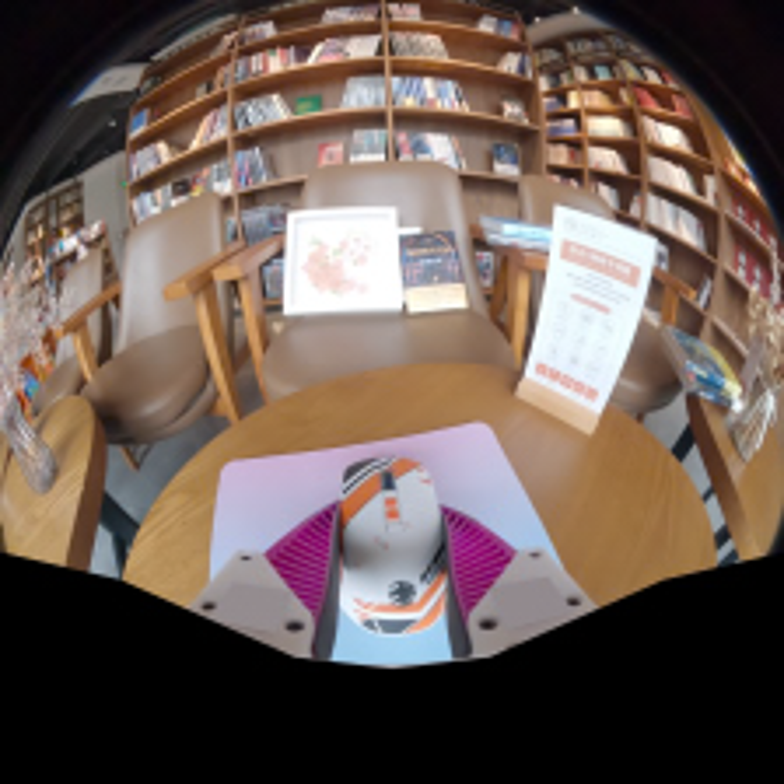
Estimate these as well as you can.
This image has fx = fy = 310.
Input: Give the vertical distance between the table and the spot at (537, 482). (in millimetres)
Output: 0 millimeters
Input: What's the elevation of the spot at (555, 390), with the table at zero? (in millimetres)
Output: 20 millimeters
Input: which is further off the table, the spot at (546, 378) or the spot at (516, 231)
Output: the spot at (516, 231)
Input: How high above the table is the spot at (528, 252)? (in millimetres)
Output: 99 millimeters
